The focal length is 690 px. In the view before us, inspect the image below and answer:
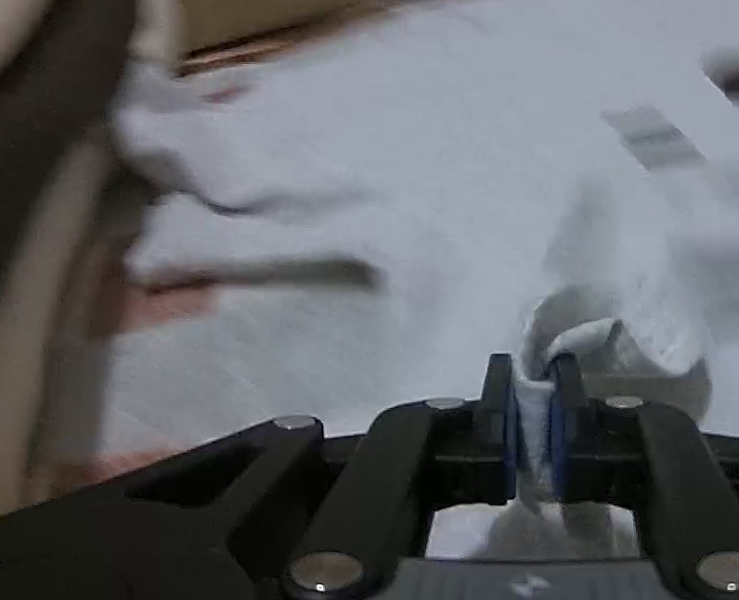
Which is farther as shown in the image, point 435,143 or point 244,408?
point 435,143

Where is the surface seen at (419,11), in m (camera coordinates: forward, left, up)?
(0.392, -0.025, 0.172)

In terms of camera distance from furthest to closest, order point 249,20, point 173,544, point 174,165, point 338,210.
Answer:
point 249,20, point 174,165, point 338,210, point 173,544

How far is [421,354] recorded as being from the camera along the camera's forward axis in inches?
8.80

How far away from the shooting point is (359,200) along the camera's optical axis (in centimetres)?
28.3

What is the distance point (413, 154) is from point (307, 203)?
0.050 m

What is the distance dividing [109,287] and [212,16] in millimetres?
259

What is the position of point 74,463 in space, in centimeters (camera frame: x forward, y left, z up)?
(23.4, 11.0, -6.1)

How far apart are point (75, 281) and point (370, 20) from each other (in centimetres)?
24.6

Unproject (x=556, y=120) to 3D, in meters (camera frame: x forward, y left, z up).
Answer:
(0.283, -0.079, 0.077)

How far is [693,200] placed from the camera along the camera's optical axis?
21.2cm

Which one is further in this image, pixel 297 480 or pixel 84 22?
pixel 84 22

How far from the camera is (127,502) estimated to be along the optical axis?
78mm

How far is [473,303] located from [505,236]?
0.106 feet

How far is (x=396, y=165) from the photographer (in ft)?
0.960

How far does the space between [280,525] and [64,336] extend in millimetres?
232

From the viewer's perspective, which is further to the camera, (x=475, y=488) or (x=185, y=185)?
(x=185, y=185)

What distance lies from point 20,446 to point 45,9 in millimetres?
201

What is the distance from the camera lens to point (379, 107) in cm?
32.7

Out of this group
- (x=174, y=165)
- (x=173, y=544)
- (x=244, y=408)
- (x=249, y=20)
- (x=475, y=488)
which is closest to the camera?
(x=173, y=544)

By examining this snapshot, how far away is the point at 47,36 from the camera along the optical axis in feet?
0.929

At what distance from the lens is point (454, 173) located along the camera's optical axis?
27.9 centimetres

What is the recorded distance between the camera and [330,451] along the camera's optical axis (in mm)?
98
